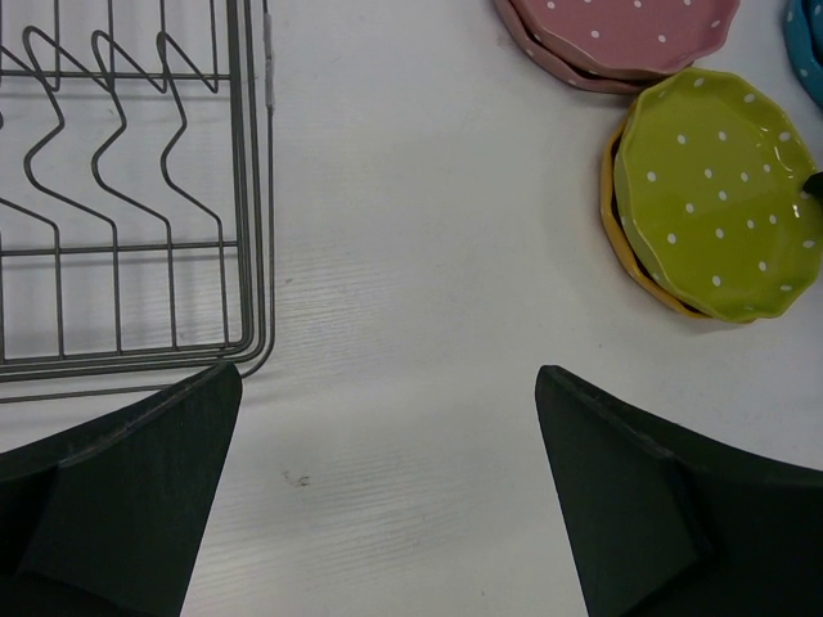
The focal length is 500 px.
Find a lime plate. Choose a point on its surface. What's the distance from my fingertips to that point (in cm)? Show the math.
Where the fingertips would meet: at (387, 373), depth ≈ 14.9 cm
Lime plate: at (719, 193), depth ≈ 37.6 cm
Ahead = object depth − fingertip depth = 37.6 − 14.9 = 22.7 cm
Right of the fingertips ≈ 24.2 cm
Down from the fingertips ≈ -11.0 cm
Total distance = √(ahead² + right² + down²) = √(22.7² + 24.2² + (-11.0)²) = 35.0 cm
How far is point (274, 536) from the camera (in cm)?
31.2
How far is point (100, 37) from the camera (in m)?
0.323
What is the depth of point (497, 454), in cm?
34.7
